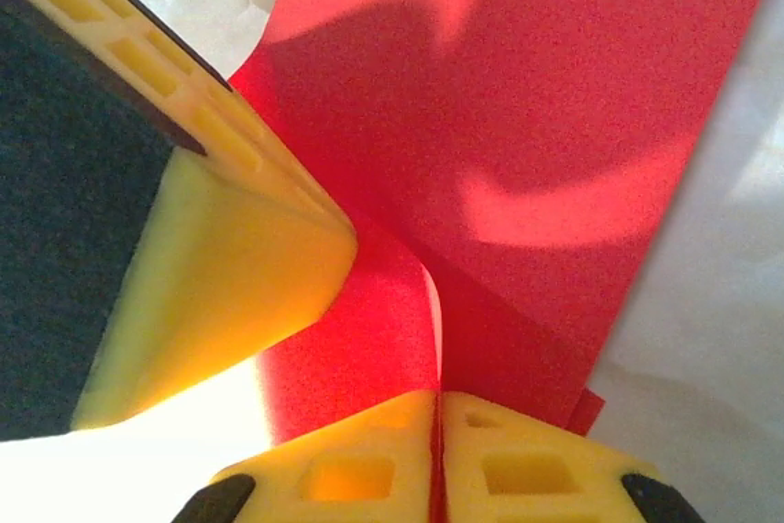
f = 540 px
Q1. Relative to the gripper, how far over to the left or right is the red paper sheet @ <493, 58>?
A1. 0.9 cm right

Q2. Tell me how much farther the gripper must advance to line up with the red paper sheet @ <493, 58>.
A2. 3.0 cm

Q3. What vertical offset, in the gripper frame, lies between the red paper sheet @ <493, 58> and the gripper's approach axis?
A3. 5.6 cm up

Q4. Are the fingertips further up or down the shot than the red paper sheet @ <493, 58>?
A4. down

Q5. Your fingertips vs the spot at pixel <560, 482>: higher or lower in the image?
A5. higher

